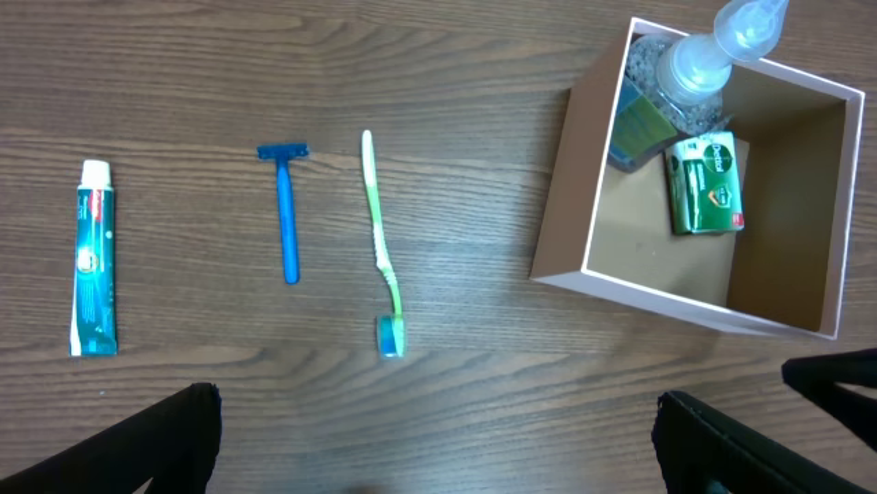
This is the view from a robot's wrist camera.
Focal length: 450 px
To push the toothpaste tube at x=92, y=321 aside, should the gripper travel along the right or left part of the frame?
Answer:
Left.
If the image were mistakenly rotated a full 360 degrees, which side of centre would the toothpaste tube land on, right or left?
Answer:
Left.
